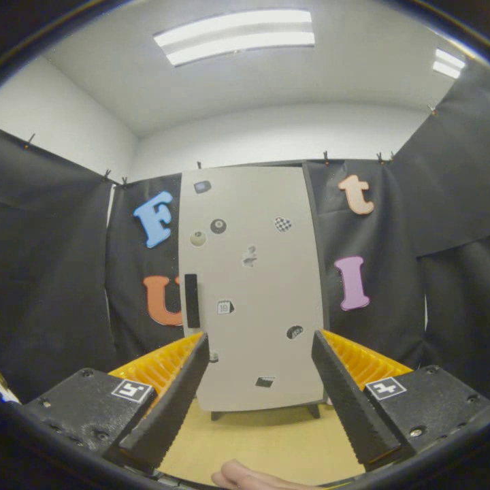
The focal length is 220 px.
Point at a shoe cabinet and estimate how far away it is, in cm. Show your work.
Pixel: (254, 286)
Endpoints: (197, 293), (320, 280)
Span in the image = sqrt((320 - 197)**2 + (293 - 280)**2) = 124 px
Actual span ~ 33.2 cm
Depth = focal length * actual span / span in the image = 220 * 33.2 / 124 = 58.9 cm
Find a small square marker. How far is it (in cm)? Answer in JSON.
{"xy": [132, 391], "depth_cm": 6.0}
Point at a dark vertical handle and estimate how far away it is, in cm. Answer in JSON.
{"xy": [191, 300], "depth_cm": 54.8}
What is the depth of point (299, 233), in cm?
58.6
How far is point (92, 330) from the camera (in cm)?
88.3
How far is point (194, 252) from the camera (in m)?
0.60
